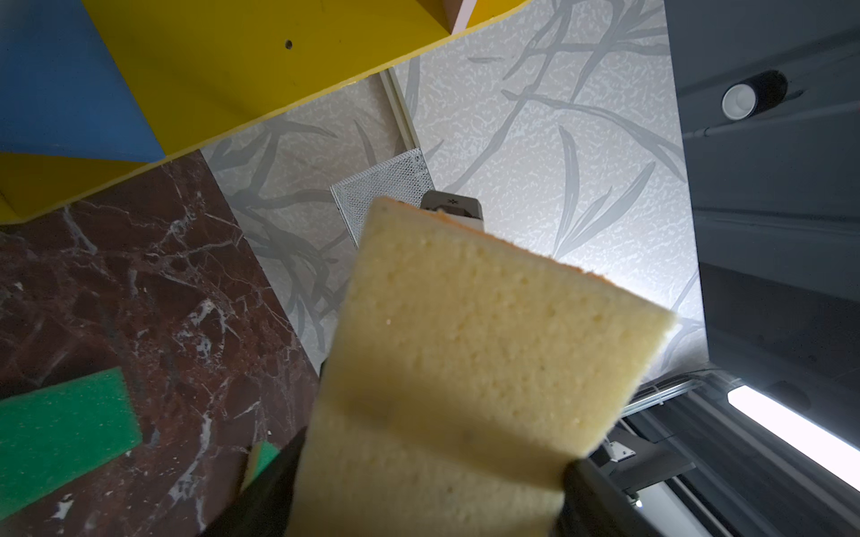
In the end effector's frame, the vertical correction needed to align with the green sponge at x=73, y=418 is 112 millimetres down.
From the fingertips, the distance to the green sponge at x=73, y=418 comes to 308 millimetres.
